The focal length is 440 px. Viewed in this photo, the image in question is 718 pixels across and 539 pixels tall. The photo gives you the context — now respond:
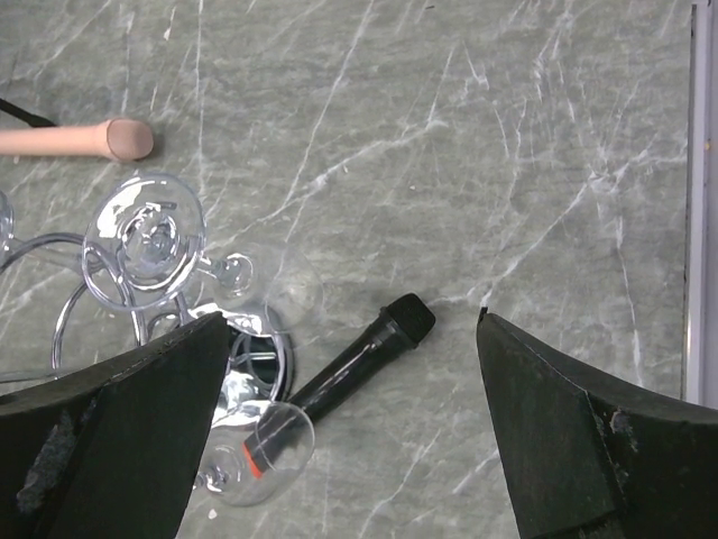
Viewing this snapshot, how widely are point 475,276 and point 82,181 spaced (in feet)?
1.586

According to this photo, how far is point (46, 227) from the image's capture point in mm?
536

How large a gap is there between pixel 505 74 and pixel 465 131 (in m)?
0.078

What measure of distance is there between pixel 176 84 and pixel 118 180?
137 millimetres

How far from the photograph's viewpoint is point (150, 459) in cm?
9.7

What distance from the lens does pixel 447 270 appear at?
0.448m

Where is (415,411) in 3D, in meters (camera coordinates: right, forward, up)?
(0.047, 0.429, -0.141)

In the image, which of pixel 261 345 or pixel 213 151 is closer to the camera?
pixel 261 345

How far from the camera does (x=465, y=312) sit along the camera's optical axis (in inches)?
17.23

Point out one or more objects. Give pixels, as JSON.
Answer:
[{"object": "rack", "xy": [139, 323]}]

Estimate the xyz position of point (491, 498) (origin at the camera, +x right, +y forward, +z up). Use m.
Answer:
(0.115, 0.405, -0.213)

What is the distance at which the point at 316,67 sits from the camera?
51.3cm

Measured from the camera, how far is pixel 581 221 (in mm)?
434

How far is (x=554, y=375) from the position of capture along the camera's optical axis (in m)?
0.089

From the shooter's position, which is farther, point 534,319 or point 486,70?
point 486,70

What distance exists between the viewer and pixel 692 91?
17.31 inches

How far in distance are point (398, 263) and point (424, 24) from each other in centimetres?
27.8

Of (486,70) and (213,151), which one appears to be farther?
(213,151)
